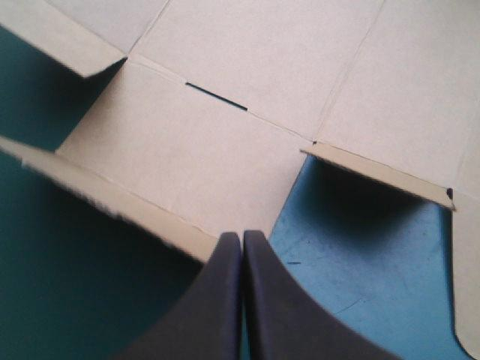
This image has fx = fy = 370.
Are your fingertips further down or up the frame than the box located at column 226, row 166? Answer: Down
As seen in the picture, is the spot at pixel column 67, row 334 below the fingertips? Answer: Yes
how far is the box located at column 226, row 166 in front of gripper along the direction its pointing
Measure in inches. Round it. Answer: 7
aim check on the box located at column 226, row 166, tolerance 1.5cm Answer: No
